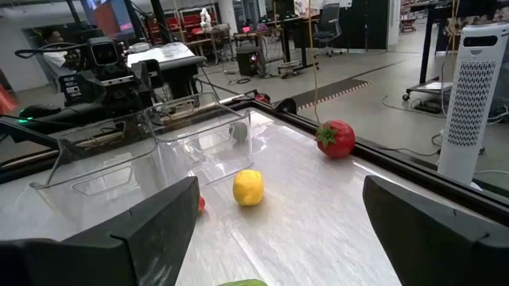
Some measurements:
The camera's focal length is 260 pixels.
the small yellow toy fruit at [248, 183] side relative to gripper (left/right)	left
